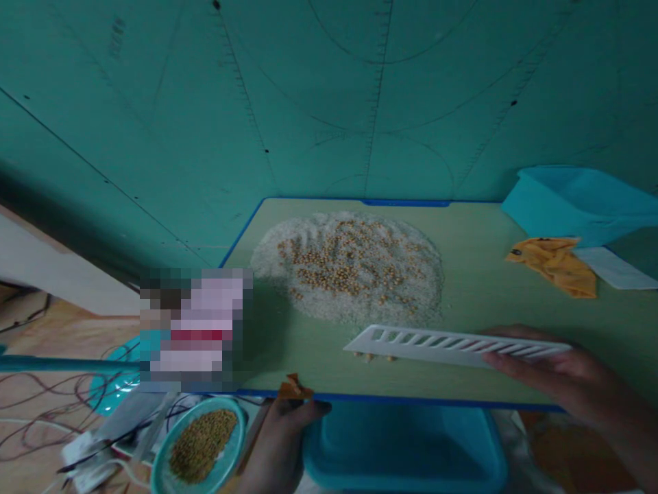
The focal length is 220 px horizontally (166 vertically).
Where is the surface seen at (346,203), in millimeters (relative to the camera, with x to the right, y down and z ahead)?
(40, -131, 482)

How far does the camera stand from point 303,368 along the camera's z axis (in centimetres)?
23.2

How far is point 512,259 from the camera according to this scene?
32.7cm

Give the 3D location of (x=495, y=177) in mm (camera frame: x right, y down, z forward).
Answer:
(334, -187, 417)

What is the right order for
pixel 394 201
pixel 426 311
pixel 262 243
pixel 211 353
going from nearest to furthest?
pixel 211 353 → pixel 426 311 → pixel 262 243 → pixel 394 201

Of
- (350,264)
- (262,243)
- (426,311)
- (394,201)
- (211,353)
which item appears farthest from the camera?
(394,201)

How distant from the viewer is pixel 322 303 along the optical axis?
28.2 cm

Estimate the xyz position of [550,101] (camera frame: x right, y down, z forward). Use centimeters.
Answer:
(32.1, -28.1, 29.9)

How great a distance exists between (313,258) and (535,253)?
0.357m

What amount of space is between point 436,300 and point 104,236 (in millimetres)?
999

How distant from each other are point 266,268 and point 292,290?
68 mm

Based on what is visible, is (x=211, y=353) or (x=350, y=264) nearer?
(x=211, y=353)

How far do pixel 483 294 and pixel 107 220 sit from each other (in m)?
0.944

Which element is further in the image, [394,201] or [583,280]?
[394,201]

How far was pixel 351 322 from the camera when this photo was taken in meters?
0.268

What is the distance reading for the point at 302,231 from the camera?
0.389 metres

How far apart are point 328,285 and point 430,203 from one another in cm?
34.3

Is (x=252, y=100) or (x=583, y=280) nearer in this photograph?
(x=583, y=280)

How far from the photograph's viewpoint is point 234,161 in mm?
438

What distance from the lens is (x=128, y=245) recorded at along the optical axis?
0.789 meters

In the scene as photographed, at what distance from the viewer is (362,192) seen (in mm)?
481

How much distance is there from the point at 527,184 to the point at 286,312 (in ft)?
1.603

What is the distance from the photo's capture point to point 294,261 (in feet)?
1.106
